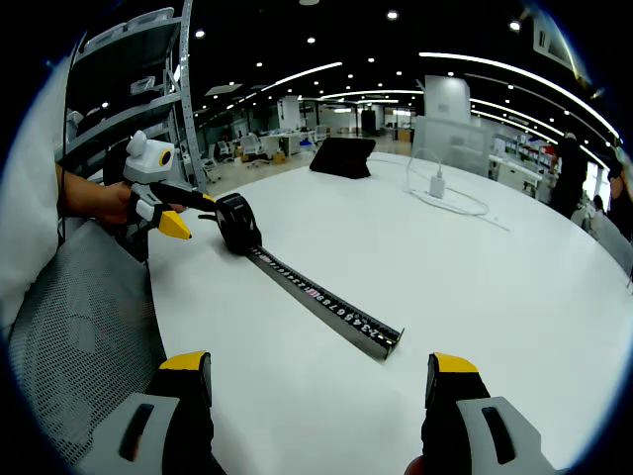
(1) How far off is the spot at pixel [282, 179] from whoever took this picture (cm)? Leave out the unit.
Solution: 61.5
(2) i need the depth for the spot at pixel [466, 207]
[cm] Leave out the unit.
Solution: 38.6
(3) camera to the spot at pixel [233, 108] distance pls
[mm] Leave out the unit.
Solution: 4601
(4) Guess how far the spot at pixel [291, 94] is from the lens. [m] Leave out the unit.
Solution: 4.755
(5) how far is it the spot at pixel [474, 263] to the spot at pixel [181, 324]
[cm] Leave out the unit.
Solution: 38.7
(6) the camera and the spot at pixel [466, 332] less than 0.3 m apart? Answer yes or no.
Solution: Yes.
